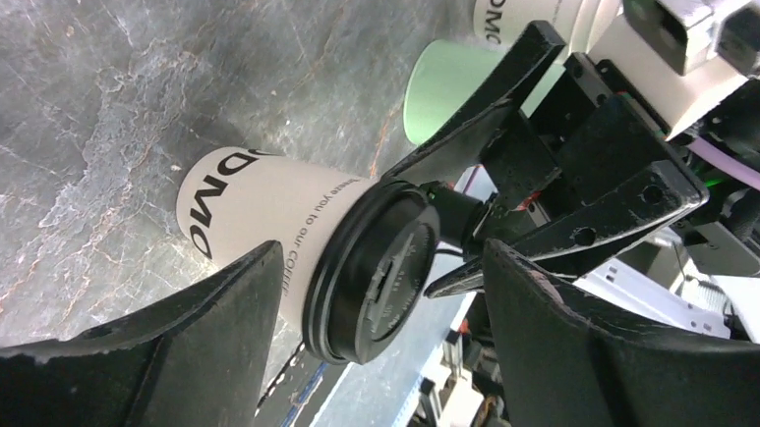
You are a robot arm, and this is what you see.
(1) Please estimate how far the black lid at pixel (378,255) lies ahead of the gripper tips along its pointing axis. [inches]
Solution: roughly 0.2 in
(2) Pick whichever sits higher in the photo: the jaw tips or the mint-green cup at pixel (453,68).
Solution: the mint-green cup at pixel (453,68)
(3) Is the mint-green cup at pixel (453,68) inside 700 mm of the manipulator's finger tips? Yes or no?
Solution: yes
